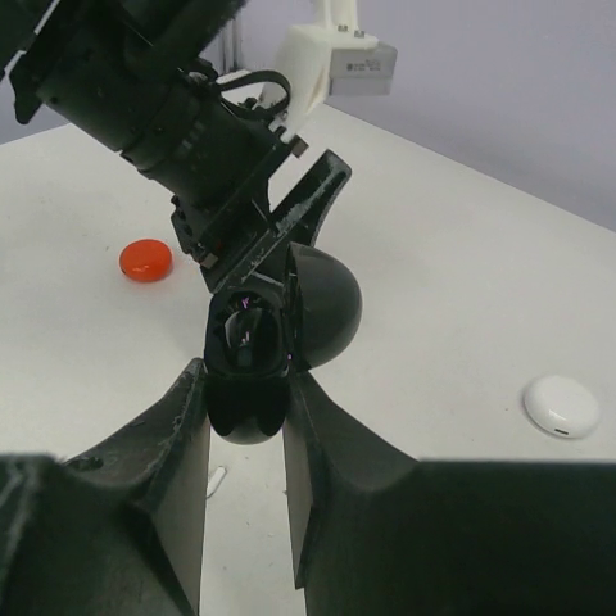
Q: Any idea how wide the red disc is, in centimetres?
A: around 4.9 centimeters
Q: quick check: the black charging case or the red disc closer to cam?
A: the black charging case
